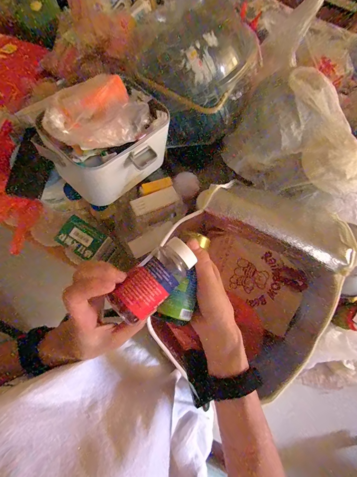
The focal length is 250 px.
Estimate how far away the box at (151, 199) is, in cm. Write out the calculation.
Endpoints: (132, 209), (177, 193)
Real size ≈ 10.3 cm
Size in pixels = √((177 − 132)² + (209 − 193)²) = 48 px
Distance = focal length × real size / size in pixels = 250 × 10.3 / 48 = 53.6 cm
